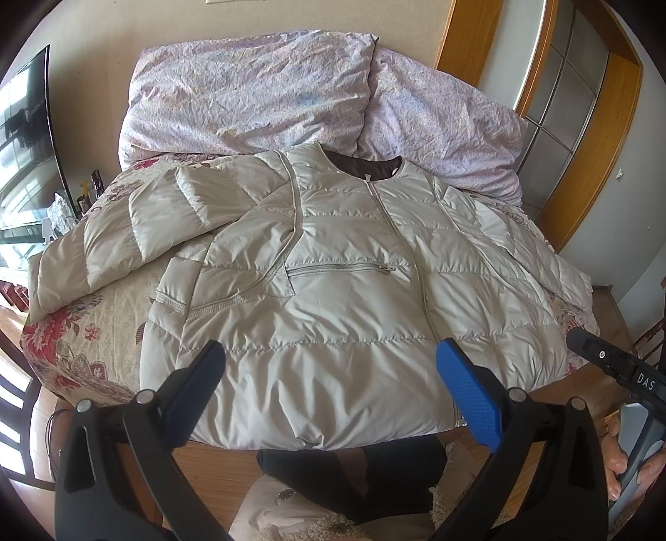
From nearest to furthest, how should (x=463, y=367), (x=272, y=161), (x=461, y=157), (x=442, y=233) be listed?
(x=463, y=367) → (x=442, y=233) → (x=272, y=161) → (x=461, y=157)

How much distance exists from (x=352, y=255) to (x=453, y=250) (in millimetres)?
170

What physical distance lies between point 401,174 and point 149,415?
0.58 m

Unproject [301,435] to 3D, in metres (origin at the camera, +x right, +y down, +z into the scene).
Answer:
(-0.022, 0.120, 0.158)

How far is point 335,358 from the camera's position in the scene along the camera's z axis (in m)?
0.21

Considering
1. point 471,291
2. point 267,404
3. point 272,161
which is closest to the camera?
point 267,404

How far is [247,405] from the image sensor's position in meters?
0.17

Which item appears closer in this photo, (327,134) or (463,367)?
(463,367)

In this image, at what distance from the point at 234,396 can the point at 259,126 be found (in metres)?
0.52

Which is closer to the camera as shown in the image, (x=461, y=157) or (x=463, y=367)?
(x=463, y=367)

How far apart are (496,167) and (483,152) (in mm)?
66

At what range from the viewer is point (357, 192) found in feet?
1.47

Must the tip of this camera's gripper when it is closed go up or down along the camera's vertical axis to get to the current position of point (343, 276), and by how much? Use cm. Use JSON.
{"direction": "up", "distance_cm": 3.0}

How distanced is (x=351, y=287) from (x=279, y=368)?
114 mm

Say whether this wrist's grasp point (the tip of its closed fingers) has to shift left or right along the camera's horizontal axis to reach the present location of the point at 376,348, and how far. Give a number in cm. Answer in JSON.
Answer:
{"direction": "right", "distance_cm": 4.1}

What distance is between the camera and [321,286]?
0.27 m

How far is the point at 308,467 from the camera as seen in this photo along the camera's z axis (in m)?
0.37

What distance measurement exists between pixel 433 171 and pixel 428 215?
0.24m

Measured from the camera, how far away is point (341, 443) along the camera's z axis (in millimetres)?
166

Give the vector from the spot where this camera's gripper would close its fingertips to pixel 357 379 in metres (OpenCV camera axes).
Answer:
(0.021, 0.054, 0.066)

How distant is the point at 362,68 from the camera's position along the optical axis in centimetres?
46.7

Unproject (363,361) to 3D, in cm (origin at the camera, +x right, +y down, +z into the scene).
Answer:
(2.7, 7.8, 21.2)

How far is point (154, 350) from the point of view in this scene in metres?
0.19

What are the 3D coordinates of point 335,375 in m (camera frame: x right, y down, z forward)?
(0.003, 0.085, 0.196)

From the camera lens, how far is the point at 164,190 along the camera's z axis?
0.33m

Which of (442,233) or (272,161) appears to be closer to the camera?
(442,233)

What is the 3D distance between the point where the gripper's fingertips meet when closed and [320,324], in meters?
0.11
